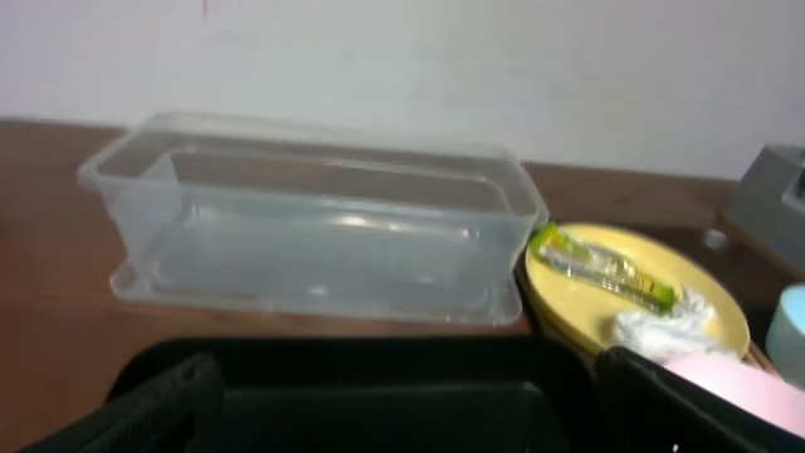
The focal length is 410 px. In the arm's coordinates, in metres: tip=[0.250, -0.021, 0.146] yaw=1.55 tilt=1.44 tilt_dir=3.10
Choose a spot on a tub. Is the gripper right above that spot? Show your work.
Tub: pixel (315, 215)
Spot straight below the gripper: below the image
Offset right in the image ≈ -0.050 m
Offset up in the image ≈ 0.170 m
Image right, in the arm's axes = (cos(yaw), sin(yaw)) = (cos(1.55), sin(1.55)) = (0.021, 1.000)
Image up, in the arm's axes = (-sin(yaw), cos(yaw)) = (-1.000, 0.021)
Move = offset right · image right + offset up · image up = -0.050 · (0.021, 1.000) + 0.170 · (-1.000, 0.021) = (-0.171, -0.046) m
Target = tip + move = (0.250, -0.021) + (-0.171, -0.046) = (0.079, -0.067) m
Length of the move = √((-0.171)² + (-0.046)²) = 0.177 m
Lined up (within 0.02 m)? 0.177 ≥ 0.02, so no
